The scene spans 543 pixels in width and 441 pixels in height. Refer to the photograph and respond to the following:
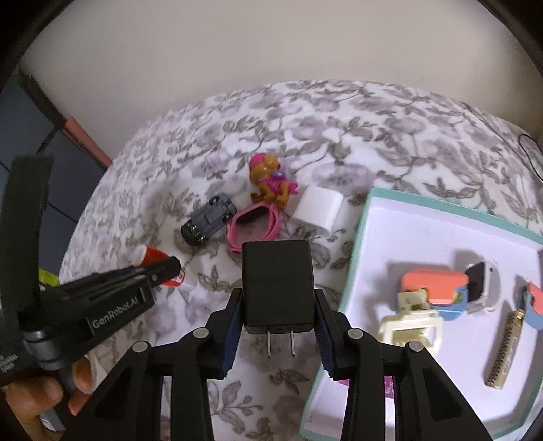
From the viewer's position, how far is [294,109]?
0.326 meters

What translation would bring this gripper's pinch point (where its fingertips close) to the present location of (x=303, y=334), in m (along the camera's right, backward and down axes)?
(0.025, -0.048, 0.052)

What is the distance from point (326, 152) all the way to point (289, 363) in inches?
9.98

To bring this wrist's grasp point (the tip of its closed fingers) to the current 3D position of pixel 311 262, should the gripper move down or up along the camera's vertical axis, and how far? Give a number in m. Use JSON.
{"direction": "up", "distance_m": 0.023}

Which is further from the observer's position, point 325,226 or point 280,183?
point 280,183

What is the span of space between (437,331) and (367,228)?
121mm

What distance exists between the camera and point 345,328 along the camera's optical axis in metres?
0.085

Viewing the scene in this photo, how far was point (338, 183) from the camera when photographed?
0.233 metres

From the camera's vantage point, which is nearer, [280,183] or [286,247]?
[286,247]

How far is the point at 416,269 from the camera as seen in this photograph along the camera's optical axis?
0.539 feet

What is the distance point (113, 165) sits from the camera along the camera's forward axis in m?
0.553

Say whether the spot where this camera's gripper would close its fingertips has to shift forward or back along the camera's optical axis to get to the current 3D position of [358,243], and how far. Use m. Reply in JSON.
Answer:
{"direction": "forward", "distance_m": 0.042}

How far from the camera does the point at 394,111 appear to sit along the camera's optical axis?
0.258 m

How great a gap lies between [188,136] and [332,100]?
0.319m

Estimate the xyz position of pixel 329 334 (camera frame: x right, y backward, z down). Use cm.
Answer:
(2.3, -8.1, 4.1)

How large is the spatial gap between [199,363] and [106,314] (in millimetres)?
53

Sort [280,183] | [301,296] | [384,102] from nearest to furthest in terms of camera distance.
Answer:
[301,296] → [280,183] → [384,102]

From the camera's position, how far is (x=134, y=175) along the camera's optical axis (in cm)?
42.7

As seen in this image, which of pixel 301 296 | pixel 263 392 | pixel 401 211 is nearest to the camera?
pixel 301 296

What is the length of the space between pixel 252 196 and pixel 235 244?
2.52 inches

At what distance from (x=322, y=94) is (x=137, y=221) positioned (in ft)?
1.409

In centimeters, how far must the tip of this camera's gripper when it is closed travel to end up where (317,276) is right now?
7.8

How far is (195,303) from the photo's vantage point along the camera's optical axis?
22.3 centimetres

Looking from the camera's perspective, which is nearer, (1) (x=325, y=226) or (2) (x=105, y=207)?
(1) (x=325, y=226)

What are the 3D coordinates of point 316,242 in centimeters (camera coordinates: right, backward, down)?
(4.2, -21.2, 0.4)

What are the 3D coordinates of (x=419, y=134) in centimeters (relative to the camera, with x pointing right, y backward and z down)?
(21.2, -22.6, -15.4)

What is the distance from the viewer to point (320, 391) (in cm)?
14.6
